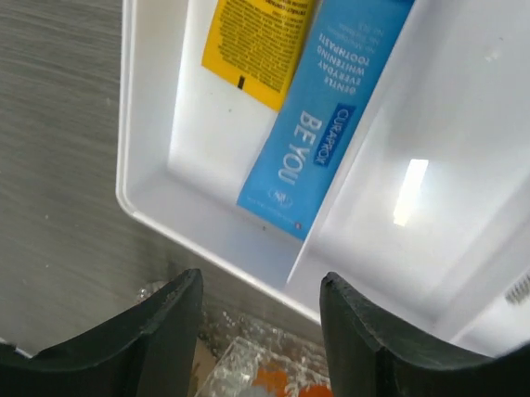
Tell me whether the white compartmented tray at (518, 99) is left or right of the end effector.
Right
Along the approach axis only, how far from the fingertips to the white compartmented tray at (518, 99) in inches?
2.0 in
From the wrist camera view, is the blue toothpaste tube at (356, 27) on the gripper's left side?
No
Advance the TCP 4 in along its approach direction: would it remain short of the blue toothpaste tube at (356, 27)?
No
